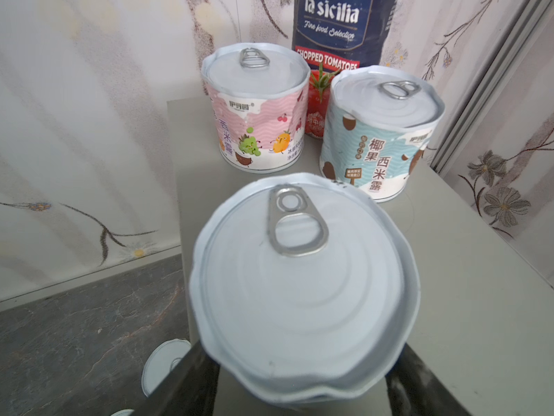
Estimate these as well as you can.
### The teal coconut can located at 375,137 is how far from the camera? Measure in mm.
It's roughly 132 millimetres from the lens.

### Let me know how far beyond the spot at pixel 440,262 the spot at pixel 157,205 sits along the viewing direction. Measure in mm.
353 millimetres, approximately.

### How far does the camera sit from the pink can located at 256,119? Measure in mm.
About 155 millimetres from the camera.

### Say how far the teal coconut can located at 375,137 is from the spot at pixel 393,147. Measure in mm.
~15 millimetres

